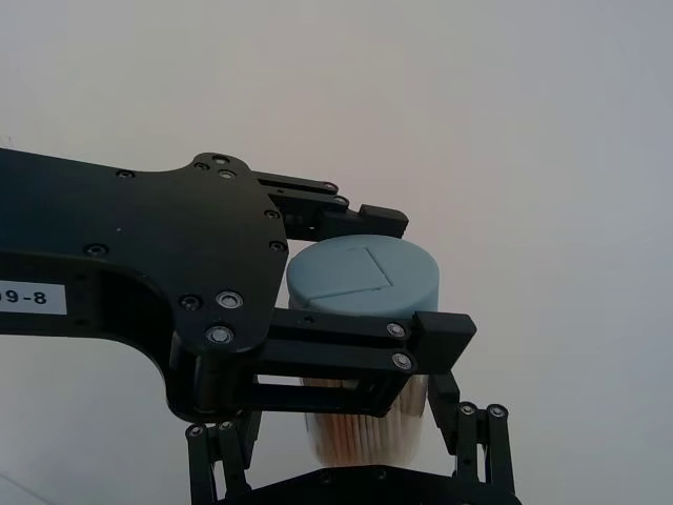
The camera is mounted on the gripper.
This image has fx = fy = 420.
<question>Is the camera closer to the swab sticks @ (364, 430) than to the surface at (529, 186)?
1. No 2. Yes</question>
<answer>2</answer>
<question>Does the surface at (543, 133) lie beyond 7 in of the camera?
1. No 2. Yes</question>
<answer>2</answer>
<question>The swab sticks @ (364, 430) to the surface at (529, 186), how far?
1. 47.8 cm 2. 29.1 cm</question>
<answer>2</answer>
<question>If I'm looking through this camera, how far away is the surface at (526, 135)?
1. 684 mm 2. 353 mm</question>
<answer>2</answer>
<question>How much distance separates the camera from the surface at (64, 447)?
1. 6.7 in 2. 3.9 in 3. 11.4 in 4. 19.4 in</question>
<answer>4</answer>
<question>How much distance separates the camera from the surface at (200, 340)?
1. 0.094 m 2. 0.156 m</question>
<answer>1</answer>
